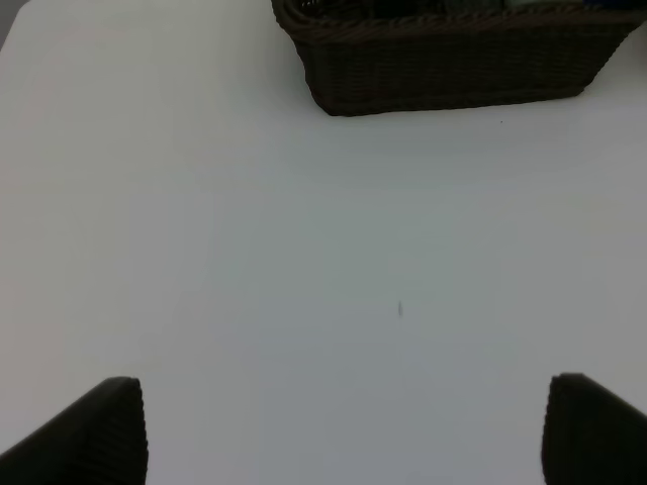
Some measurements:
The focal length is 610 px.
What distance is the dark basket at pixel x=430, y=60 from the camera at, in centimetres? about 46.7 centimetres
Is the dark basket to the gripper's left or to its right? right
